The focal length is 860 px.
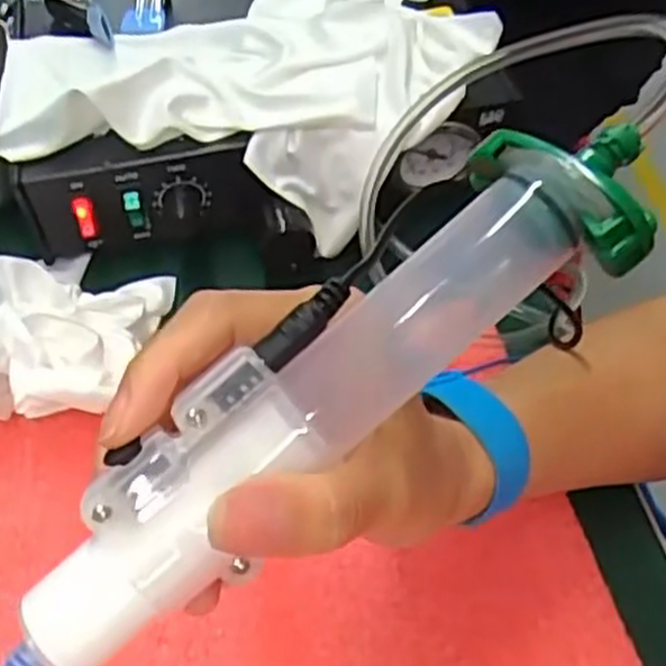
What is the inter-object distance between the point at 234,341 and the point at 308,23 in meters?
0.266

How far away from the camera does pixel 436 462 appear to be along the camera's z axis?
0.769ft

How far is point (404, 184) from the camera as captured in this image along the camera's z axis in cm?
42.6

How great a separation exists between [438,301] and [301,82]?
0.217 m

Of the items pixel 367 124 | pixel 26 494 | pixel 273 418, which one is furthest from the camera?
pixel 367 124

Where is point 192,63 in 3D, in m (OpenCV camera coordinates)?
(-0.064, -0.123, 0.385)

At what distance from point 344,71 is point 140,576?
278 millimetres

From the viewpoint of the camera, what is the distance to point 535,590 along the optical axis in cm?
31.6

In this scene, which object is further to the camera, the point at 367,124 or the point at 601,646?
the point at 367,124

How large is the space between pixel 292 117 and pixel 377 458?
21.9 centimetres

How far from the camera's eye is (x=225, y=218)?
40.8cm

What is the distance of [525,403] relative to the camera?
0.298 m

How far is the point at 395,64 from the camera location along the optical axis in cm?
40.3

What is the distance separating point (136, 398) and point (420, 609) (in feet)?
0.530

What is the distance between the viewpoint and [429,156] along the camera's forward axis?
1.375ft

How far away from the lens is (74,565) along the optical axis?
0.652 ft

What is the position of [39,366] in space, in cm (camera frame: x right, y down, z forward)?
(-11.5, 1.3, 33.1)

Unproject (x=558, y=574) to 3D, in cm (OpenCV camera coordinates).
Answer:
(8.0, 8.6, 31.9)

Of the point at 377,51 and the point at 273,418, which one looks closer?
the point at 273,418

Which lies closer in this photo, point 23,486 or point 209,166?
point 23,486

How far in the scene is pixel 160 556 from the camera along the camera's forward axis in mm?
192

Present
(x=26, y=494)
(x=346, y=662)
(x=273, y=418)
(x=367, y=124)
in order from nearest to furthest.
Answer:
(x=273, y=418)
(x=346, y=662)
(x=26, y=494)
(x=367, y=124)
